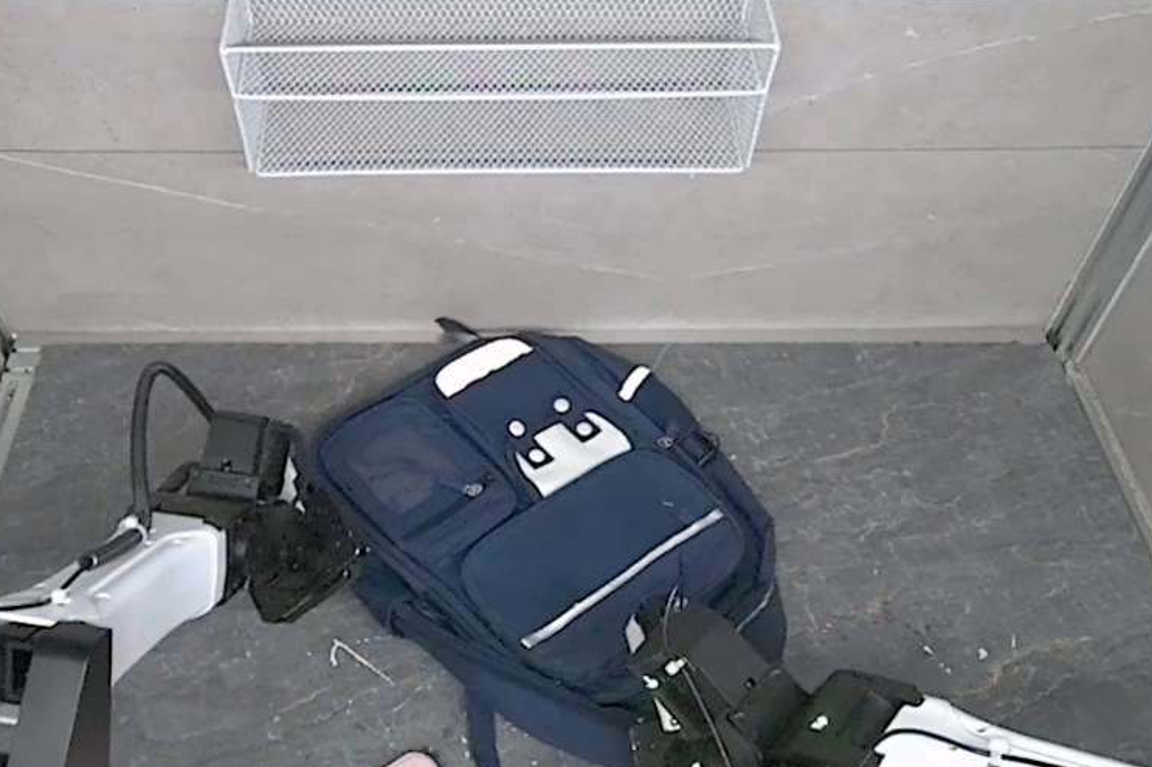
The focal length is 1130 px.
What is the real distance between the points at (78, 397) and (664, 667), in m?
0.77
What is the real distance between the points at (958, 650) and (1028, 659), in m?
0.06
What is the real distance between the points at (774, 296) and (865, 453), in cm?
20.7
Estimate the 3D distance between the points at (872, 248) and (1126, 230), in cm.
24.5
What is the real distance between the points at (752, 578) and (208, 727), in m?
0.47
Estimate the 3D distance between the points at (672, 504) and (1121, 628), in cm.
41.9
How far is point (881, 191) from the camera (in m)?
1.12
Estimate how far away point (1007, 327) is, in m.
1.28
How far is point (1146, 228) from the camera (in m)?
1.13
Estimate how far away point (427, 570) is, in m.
0.96
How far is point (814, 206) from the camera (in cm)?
113.9
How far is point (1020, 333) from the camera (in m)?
1.28
